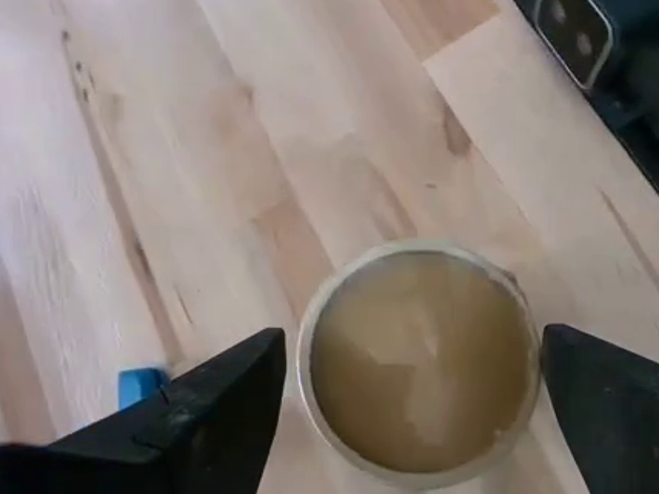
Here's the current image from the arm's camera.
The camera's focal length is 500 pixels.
Range to the surface at x=638, y=454? In centimetres, please. Number only. -> 7.0
I'd like the distance from the camera to the surface at x=151, y=62. In centimetres, please. Number only. -> 30.6
Estimate the distance between the camera and the surface at x=143, y=436. In centimetres, please. Number only. -> 6.2
What's the camera's distance to the surface at x=230, y=96? In centimetres, please. Number only. -> 28.3
Which has the larger distance to the camera, the surface at x=204, y=450 or the surface at x=619, y=186? -> surface at x=619, y=186
